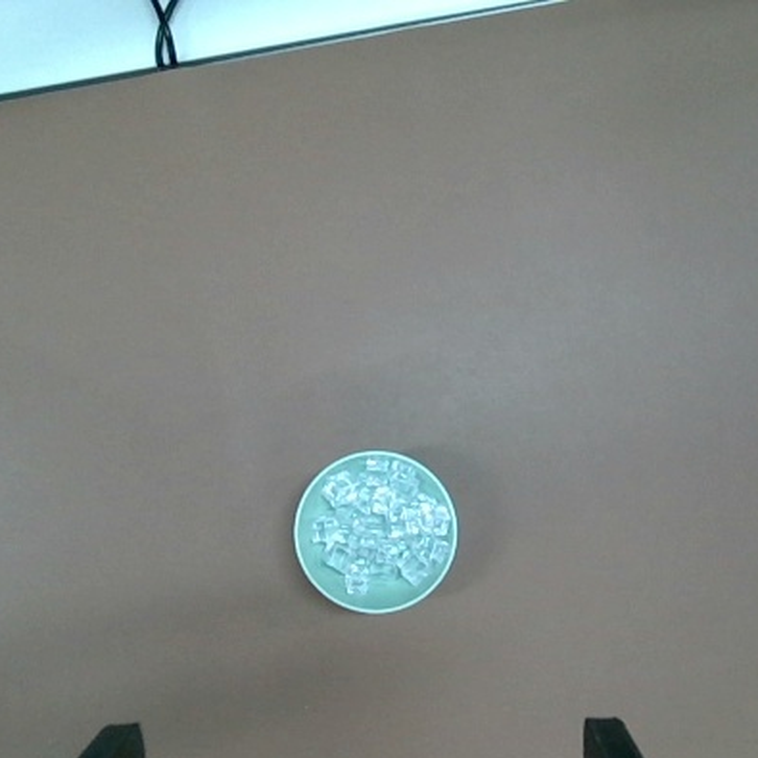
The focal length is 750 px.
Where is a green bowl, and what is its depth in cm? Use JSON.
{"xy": [386, 595], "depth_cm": 63.7}
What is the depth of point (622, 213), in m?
0.668
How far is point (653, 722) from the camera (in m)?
0.676
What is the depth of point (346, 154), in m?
0.661
